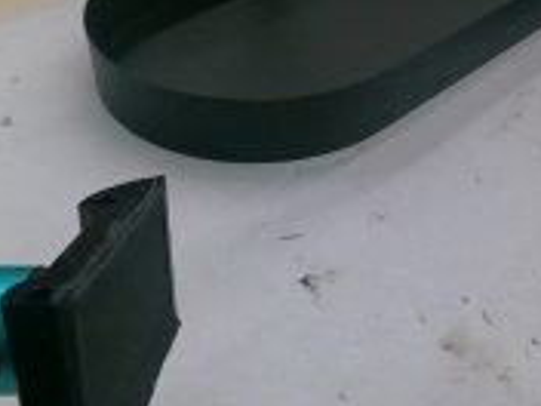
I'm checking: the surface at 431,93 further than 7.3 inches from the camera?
Yep.

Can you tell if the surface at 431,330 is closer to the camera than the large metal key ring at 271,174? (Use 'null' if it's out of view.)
null

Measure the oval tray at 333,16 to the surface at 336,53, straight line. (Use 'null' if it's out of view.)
1.6 inches.

